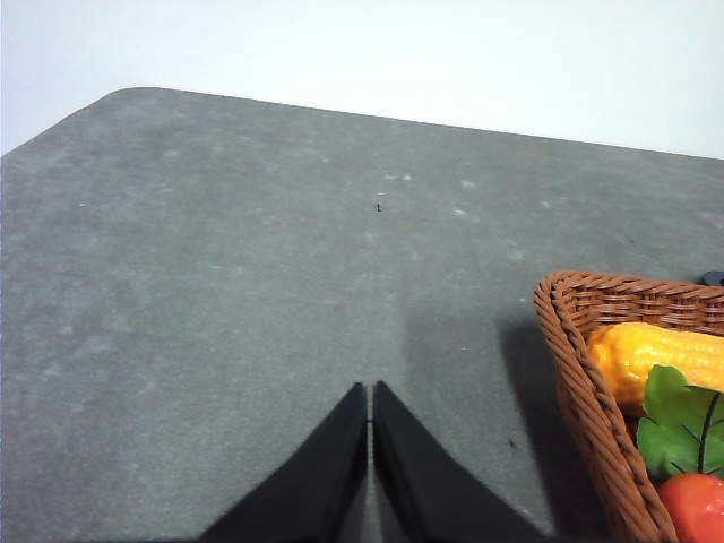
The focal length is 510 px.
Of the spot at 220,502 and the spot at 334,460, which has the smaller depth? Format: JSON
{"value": "spot at 334,460"}

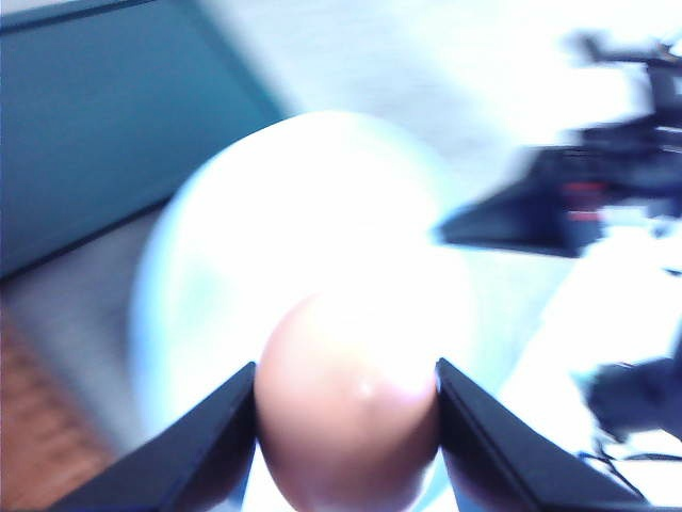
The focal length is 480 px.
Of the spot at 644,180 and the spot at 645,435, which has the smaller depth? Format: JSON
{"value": "spot at 644,180"}

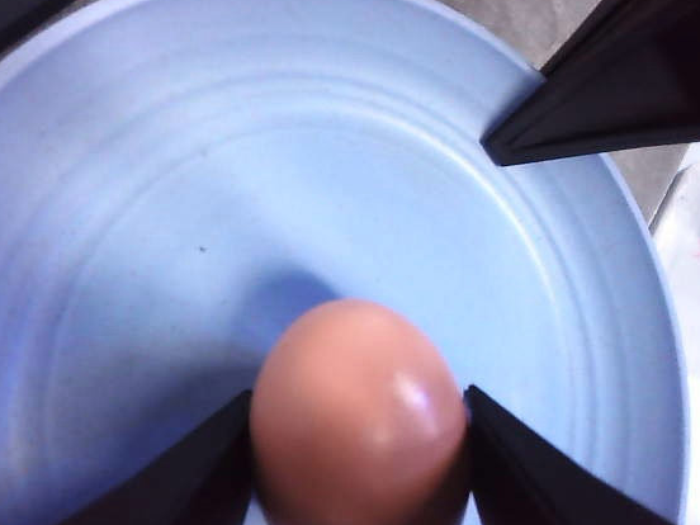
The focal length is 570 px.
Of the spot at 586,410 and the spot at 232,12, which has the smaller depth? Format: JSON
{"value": "spot at 232,12"}

